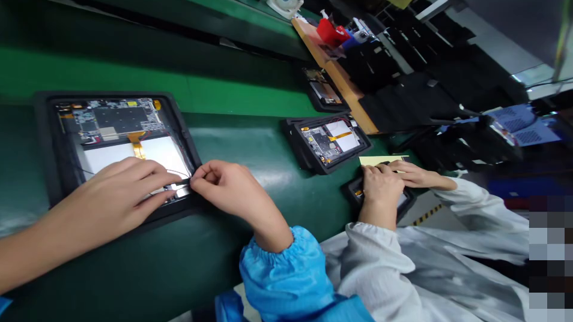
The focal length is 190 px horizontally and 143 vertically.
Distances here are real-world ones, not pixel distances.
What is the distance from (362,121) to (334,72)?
0.846 feet

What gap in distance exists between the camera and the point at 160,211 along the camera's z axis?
9.14 inches

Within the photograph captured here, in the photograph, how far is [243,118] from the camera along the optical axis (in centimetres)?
37.1

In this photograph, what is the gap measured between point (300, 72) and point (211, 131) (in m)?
0.46

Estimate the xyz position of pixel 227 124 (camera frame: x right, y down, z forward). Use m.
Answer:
(-0.115, -0.094, 0.343)

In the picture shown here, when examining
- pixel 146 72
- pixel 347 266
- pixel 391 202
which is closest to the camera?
pixel 146 72

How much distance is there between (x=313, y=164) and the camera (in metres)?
0.41

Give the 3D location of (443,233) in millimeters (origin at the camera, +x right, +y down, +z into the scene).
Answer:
(413, 249, 612)

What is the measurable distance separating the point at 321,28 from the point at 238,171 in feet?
3.15

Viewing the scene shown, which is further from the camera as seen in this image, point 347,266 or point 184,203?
point 347,266

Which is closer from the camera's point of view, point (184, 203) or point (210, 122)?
point (184, 203)

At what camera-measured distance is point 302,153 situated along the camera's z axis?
1.343ft

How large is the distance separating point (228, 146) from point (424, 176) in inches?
20.64

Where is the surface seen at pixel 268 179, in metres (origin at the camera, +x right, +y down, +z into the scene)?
(-0.035, 0.046, 0.363)

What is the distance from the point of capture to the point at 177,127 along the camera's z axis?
0.26 m

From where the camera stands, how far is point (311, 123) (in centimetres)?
43.7

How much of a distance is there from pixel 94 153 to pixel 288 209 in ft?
1.04

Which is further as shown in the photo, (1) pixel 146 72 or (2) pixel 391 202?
(2) pixel 391 202

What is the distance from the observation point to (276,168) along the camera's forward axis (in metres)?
0.39

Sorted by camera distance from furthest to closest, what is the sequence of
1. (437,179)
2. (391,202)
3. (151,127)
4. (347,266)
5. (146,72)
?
(437,179) → (391,202) → (347,266) → (146,72) → (151,127)

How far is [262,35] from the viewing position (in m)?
0.70

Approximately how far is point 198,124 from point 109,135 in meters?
0.13

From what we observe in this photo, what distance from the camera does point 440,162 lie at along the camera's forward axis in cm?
79.2
